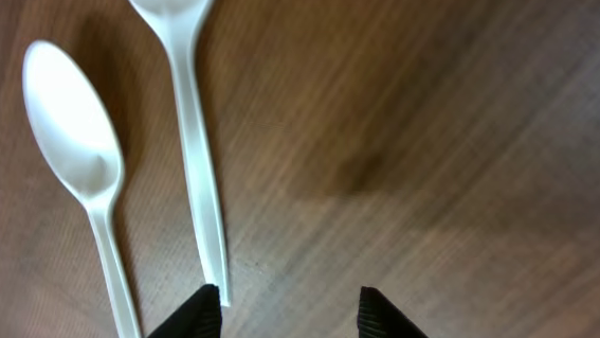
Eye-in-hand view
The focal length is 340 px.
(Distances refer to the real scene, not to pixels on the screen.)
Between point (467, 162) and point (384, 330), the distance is 0.07m.
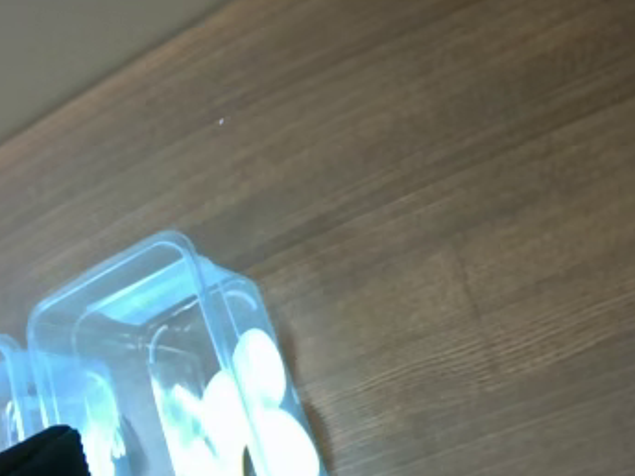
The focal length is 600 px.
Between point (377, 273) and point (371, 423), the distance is 0.10m.
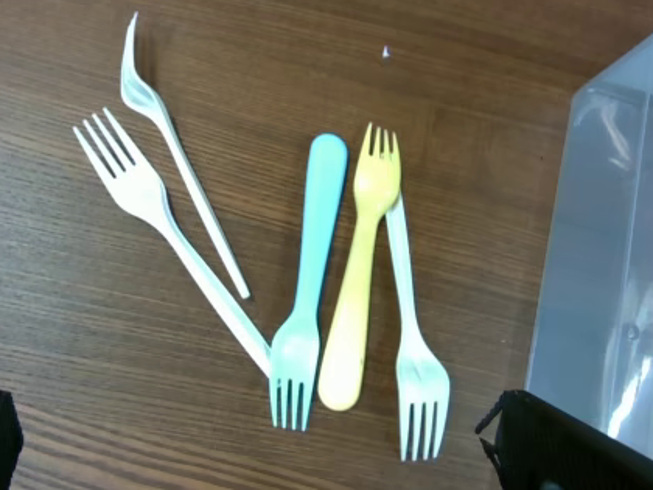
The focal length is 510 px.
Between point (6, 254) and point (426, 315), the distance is 0.22m.
